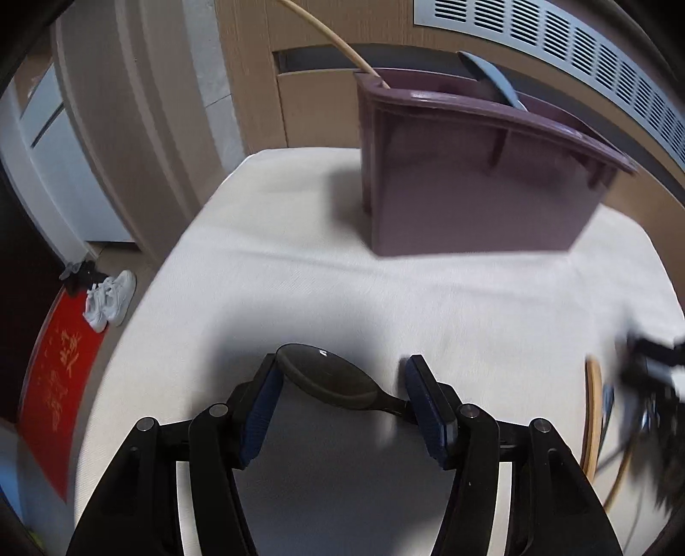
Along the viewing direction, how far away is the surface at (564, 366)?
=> 4.4 inches or so.
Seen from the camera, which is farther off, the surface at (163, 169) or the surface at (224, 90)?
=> The surface at (224, 90) lies farther out.
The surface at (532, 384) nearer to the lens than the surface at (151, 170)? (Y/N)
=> Y
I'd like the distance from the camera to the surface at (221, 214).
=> Approximately 7.4 inches.
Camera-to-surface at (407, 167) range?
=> Around 4.2 inches.
